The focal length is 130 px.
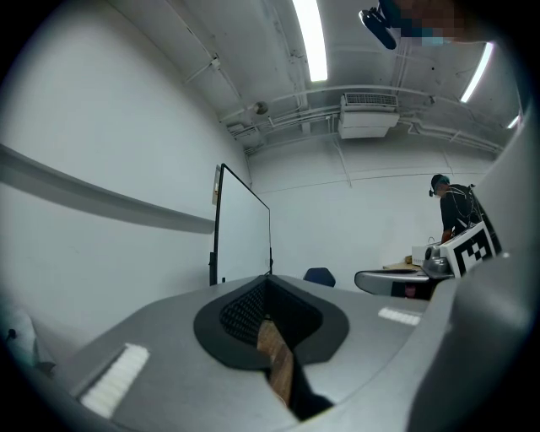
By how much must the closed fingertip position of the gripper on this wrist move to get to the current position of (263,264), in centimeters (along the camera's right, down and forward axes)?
(-6.4, 52.5, 130.1)

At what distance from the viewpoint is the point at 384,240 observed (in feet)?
5.133

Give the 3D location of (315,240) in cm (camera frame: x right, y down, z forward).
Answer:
(73.5, 40.3, 192.0)

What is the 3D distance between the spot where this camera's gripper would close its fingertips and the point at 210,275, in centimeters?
66.3

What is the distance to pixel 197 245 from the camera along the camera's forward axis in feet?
4.555

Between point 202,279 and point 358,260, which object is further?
point 358,260

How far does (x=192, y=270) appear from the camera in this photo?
126.6cm

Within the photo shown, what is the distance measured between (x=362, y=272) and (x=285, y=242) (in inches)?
77.36

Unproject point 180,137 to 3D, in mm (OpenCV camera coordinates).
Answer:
(-893, -784, 1031)

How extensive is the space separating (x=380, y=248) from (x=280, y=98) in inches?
103.30

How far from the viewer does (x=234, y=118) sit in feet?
5.612

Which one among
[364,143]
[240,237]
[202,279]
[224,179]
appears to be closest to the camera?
[224,179]

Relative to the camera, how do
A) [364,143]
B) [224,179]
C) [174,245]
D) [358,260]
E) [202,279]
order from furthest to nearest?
[364,143] → [358,260] → [202,279] → [174,245] → [224,179]

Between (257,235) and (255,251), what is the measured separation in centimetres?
17.3

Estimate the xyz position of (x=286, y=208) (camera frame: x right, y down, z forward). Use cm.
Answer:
(30.8, -10.0, 217.0)

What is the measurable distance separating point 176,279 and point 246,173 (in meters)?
2.120

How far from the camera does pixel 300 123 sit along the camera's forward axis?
1924 millimetres

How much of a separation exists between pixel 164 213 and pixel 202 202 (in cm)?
41.9

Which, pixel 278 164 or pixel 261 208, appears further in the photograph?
pixel 278 164

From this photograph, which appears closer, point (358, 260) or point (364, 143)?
point (358, 260)

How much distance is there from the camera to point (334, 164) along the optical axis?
6.655 ft

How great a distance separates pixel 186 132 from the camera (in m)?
1.098

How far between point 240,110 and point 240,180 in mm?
1324

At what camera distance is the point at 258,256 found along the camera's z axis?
4.226ft

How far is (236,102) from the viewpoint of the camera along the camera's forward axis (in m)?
1.458

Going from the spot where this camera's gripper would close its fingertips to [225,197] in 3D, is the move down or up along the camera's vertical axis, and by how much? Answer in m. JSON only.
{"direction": "up", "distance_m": 0.162}

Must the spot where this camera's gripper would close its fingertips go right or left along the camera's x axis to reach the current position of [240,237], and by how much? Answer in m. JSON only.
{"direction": "left", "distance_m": 0.224}
